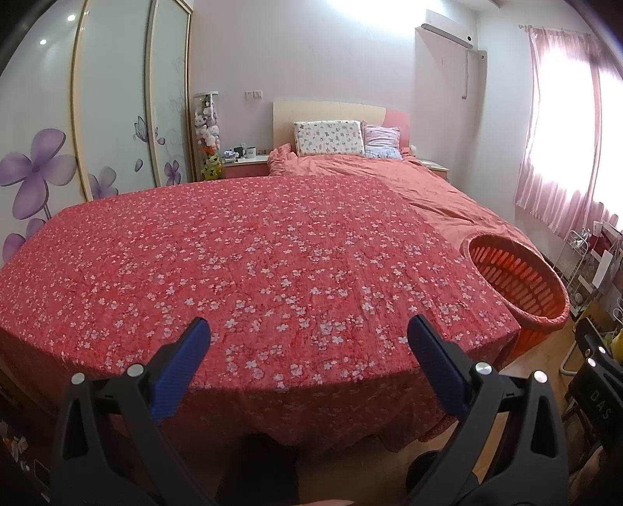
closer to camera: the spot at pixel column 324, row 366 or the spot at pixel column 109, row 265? the spot at pixel column 324, row 366
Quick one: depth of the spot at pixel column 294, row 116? around 79.9 inches
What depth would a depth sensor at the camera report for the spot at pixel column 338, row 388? around 7.0 inches
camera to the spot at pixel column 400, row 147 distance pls around 89.9 inches
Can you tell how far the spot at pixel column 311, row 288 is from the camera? around 10.6 inches
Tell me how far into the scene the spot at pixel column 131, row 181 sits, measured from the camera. around 44.7 inches
